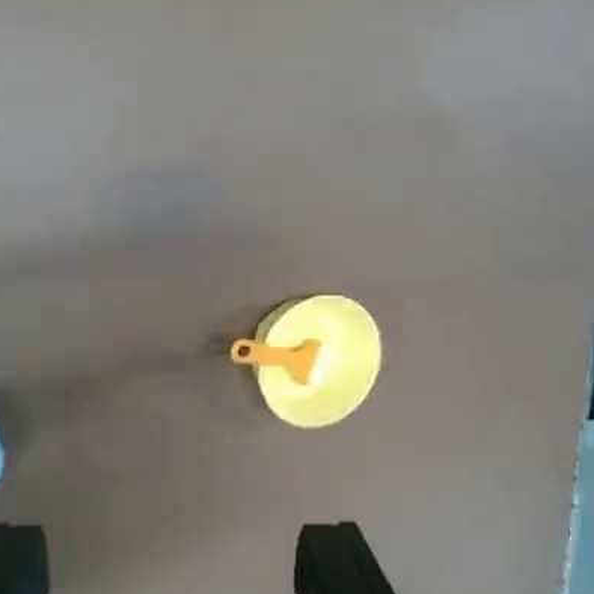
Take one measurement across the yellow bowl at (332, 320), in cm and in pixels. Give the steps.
Physical span ~ 11.6 cm
Edge pixels: (318, 296), (318, 425)
Span in pixels = 425 - 296 = 129 px
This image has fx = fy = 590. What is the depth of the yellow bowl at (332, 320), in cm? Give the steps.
Depth = focal length * physical span / span in pixels = 590 * 11.6 / 129 = 53.1 cm
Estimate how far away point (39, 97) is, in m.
0.42
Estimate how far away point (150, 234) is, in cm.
46.9
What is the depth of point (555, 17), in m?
0.54
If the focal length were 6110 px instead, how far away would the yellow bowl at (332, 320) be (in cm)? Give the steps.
Depth = focal length * physical span / span in pixels = 6110 * 11.6 / 129 = 549.4 cm
